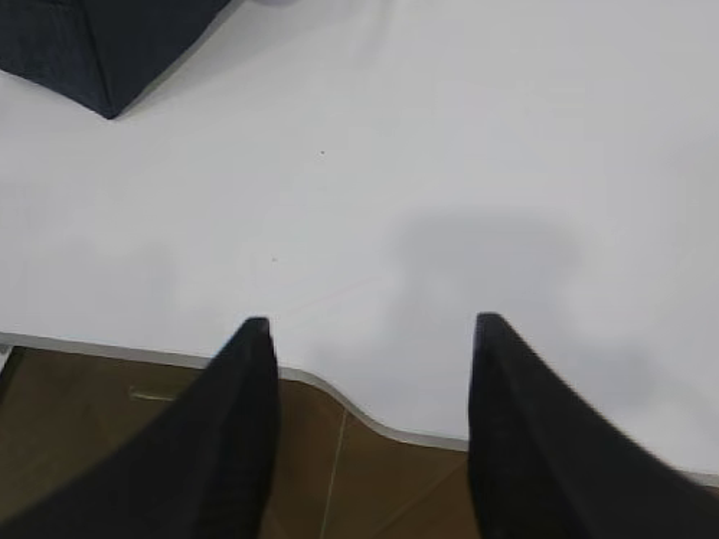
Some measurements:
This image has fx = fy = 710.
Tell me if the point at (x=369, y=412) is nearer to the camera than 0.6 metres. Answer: yes
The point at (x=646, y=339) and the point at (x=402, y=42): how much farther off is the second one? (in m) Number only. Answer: 0.131
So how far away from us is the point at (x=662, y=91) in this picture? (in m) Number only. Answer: 0.456
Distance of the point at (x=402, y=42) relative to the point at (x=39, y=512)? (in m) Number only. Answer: 0.471
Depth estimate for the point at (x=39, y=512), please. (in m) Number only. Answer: 0.070
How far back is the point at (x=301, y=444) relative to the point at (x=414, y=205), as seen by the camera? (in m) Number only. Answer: 0.919
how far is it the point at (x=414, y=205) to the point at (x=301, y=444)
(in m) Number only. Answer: 0.997
